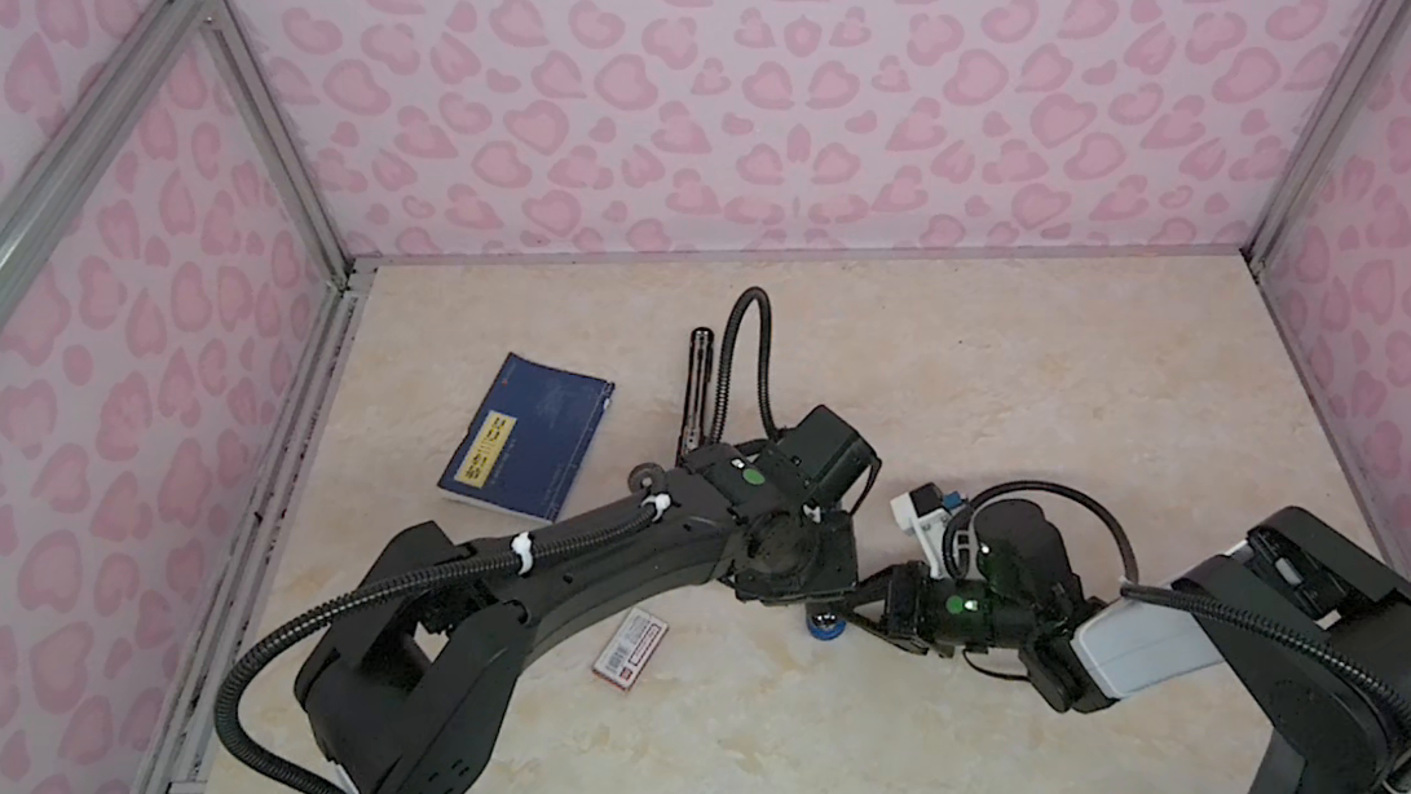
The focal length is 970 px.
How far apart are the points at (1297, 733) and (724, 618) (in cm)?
52.1
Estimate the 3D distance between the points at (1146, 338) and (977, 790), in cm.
58.0
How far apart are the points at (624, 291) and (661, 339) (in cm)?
9.1
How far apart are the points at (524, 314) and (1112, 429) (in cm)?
70.3
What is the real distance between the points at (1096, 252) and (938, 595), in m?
0.609
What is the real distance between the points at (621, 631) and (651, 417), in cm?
25.0
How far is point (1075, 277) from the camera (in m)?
1.219
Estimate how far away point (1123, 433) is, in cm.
106.8
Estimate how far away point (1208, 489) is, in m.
1.027
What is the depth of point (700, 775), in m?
0.836
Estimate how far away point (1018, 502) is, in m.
0.796
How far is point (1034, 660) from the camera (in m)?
0.746
